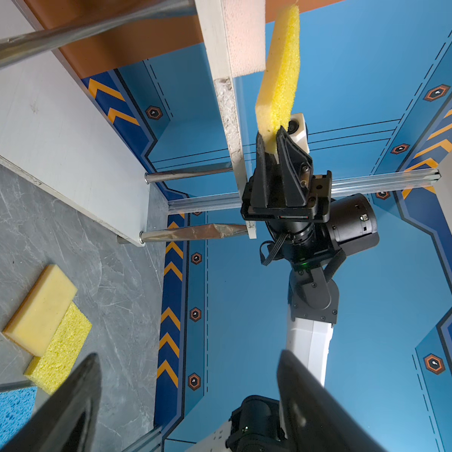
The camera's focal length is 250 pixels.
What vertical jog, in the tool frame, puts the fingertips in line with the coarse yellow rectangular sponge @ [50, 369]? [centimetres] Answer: You'd move 29.6 cm down.
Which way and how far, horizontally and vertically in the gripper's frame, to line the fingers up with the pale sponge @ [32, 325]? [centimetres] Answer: Go 23.2 cm to the left and 21.2 cm down.
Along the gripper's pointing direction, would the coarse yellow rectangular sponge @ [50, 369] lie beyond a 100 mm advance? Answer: yes
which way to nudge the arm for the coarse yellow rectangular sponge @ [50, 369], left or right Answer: I'm going with left.
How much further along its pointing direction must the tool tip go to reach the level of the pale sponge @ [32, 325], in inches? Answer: About 8.5 in.
